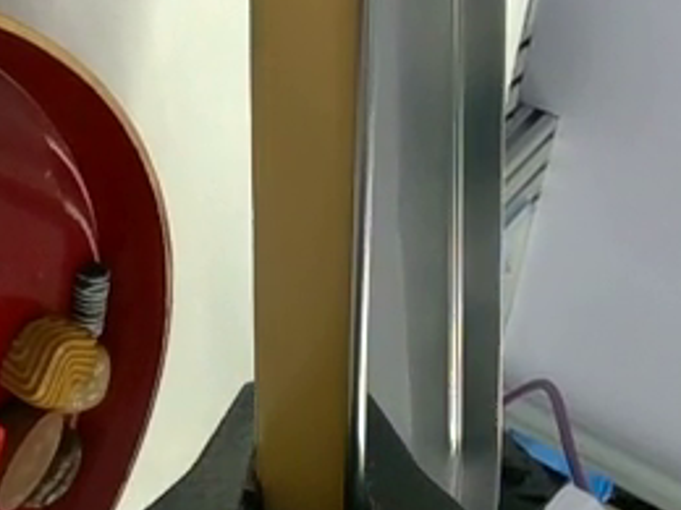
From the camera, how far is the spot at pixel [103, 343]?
37.3 cm

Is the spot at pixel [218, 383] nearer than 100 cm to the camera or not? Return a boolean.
true

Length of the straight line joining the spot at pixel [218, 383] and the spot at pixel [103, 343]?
12.8 cm

